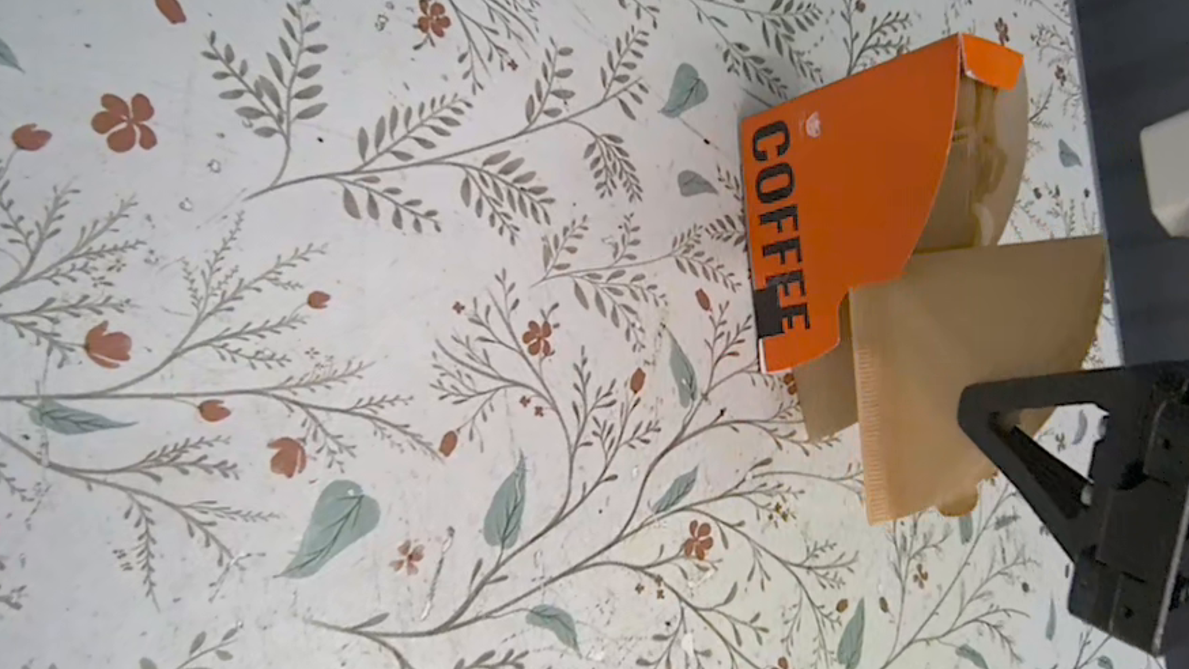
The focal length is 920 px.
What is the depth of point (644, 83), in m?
0.394
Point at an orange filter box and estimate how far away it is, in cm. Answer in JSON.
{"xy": [852, 174], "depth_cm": 37.7}
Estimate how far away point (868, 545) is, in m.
0.455
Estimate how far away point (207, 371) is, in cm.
27.0
